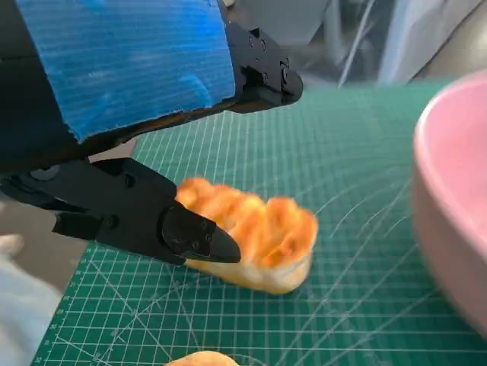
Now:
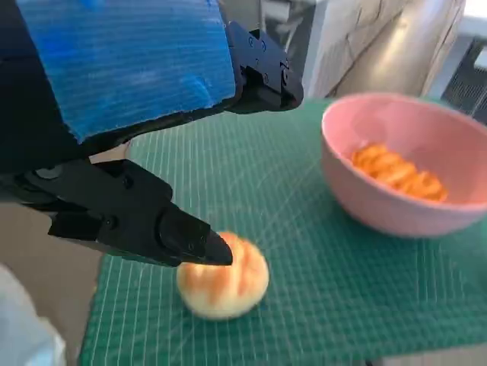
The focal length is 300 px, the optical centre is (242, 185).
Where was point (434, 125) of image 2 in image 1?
out of view
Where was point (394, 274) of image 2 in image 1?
out of view
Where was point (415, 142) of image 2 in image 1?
out of view
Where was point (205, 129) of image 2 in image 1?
[237, 128]
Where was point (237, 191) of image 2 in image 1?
hidden
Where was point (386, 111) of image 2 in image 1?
out of view
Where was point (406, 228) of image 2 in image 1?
out of view
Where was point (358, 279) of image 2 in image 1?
out of view
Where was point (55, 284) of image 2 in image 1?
out of view
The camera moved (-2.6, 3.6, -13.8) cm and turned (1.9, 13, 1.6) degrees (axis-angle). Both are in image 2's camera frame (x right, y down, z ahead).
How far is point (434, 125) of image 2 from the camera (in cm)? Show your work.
Match in image 1: out of view, so can't triangulate
Depth by eye ≈ 34.6 cm
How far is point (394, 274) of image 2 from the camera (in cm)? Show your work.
Match in image 1: out of view, so can't triangulate
Depth by eye ≈ 29.7 cm
